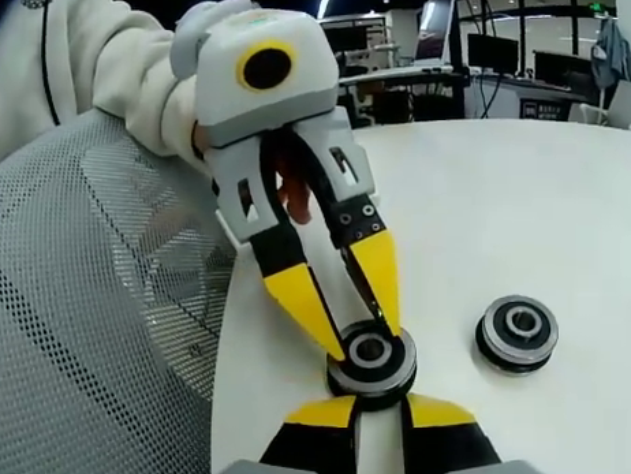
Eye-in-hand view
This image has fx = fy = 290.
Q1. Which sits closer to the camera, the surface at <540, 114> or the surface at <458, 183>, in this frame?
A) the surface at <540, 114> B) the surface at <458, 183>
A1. B

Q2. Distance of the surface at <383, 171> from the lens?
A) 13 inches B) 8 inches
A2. A

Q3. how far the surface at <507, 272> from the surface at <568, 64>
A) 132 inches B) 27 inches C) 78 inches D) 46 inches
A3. A

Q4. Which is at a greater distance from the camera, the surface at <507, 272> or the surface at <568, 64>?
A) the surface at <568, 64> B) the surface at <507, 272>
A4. A

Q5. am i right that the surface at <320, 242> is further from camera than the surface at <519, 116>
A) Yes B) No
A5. B

